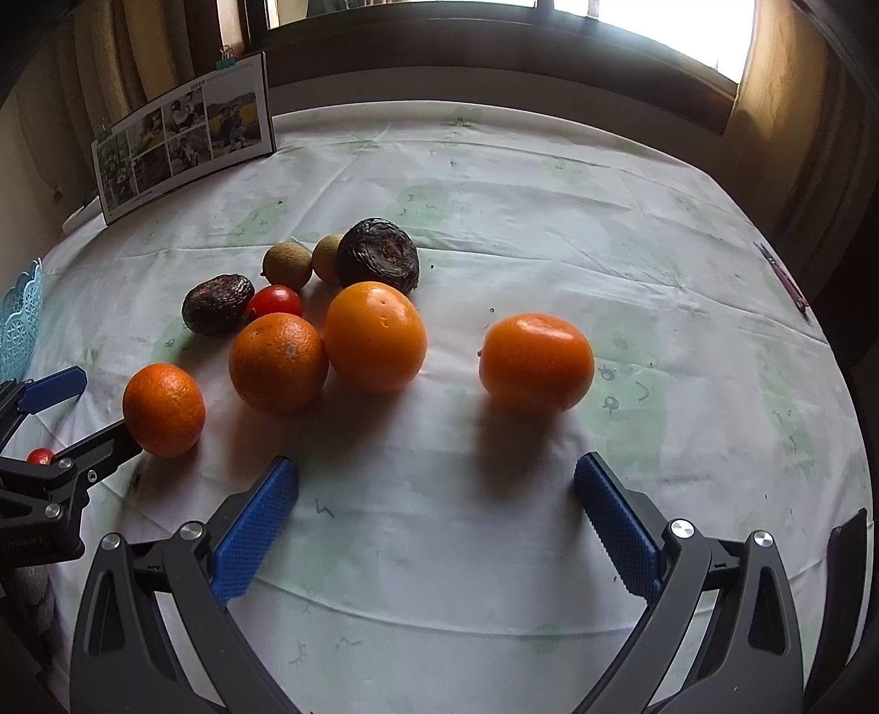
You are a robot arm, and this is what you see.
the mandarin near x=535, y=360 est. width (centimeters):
4.0
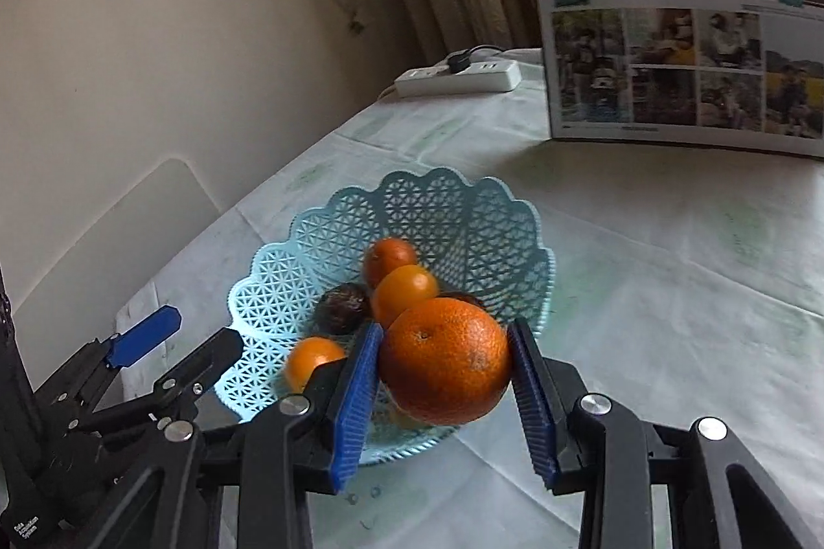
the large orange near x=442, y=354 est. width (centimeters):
3.7
